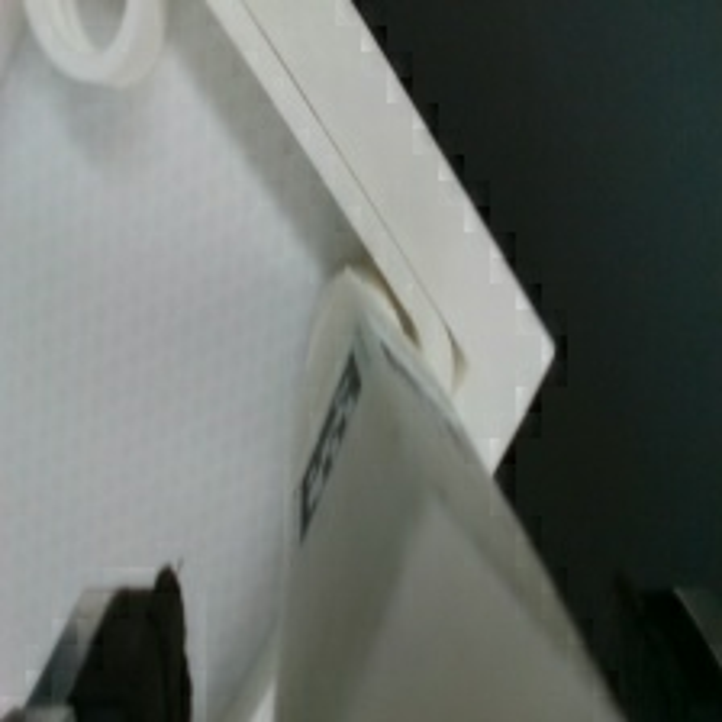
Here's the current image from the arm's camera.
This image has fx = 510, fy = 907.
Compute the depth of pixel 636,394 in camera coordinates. 20.0 cm
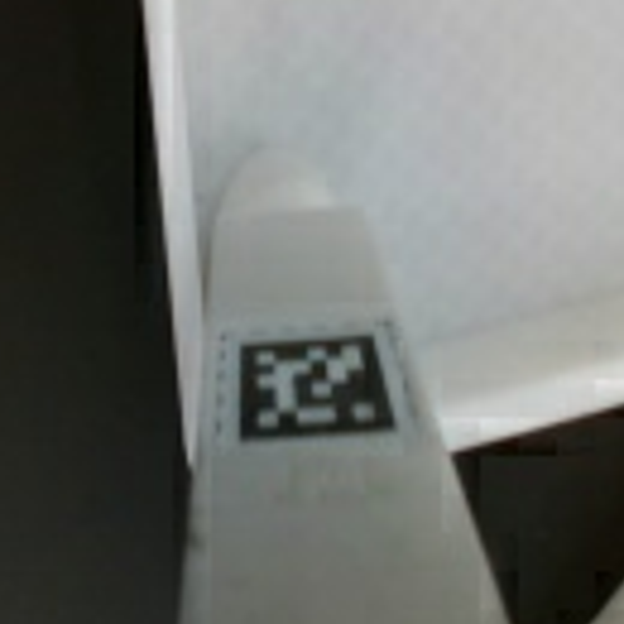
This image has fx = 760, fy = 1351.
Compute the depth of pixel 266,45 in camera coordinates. 18.4 cm
